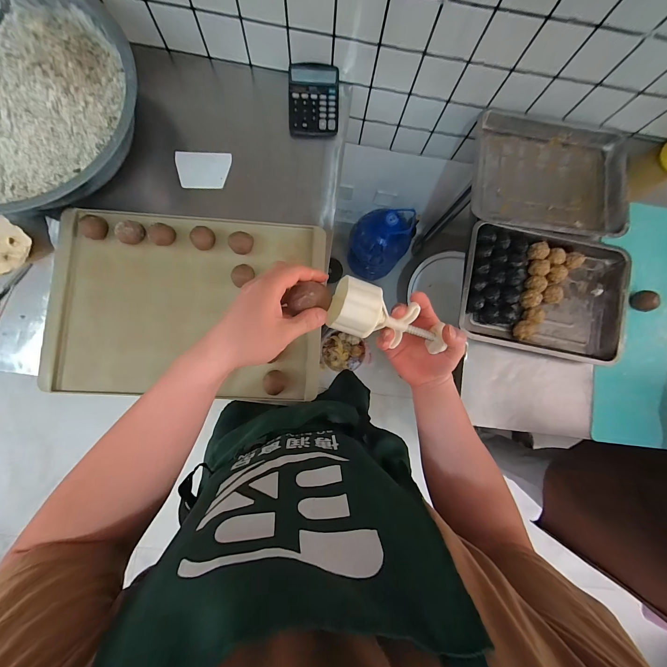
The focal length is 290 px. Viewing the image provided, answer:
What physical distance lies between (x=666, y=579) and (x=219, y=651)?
34.51 inches

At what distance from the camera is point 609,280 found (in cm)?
68.3

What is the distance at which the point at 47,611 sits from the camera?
199 mm

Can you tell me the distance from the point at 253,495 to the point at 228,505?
0.91 inches

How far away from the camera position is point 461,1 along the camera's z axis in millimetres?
535

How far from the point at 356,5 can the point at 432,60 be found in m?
0.19

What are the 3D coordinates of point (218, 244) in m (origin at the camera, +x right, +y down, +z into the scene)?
(-0.259, -0.199, 0.662)

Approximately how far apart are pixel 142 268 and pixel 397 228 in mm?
819

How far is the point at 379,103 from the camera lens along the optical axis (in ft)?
2.50

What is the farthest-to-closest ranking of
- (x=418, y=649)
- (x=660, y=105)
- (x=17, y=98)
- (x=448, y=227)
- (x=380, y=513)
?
(x=448, y=227)
(x=660, y=105)
(x=17, y=98)
(x=380, y=513)
(x=418, y=649)

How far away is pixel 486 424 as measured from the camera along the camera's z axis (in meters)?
0.67

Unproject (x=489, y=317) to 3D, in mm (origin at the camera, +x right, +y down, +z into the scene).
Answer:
(348, -35, 660)

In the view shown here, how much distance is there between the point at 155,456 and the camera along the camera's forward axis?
0.898 feet

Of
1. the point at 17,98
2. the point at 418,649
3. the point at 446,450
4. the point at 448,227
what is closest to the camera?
the point at 418,649

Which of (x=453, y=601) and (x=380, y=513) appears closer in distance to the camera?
(x=453, y=601)

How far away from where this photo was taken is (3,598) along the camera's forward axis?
20.2cm

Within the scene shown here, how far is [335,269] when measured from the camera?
4.596ft

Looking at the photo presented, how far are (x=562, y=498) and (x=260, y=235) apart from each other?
108.0 centimetres

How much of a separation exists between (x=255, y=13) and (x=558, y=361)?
98.5cm

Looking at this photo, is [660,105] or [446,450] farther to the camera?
[660,105]

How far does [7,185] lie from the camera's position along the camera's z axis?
0.56 m

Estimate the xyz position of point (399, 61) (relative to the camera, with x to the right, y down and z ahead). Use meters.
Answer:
(0.148, -0.608, 0.658)

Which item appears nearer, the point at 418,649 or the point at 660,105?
the point at 418,649
